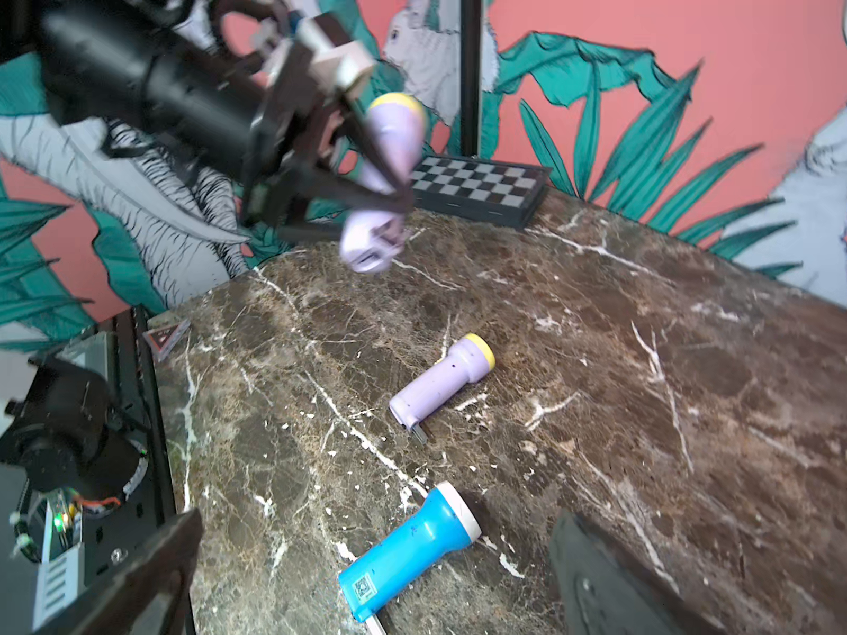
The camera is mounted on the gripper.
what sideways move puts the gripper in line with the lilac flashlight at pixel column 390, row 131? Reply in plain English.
Something like 0.009 meters right.
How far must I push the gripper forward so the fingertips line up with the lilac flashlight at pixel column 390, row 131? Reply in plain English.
About 0.216 meters along the axis.
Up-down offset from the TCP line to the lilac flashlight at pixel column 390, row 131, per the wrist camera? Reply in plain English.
The lilac flashlight at pixel column 390, row 131 is 0.091 meters up.
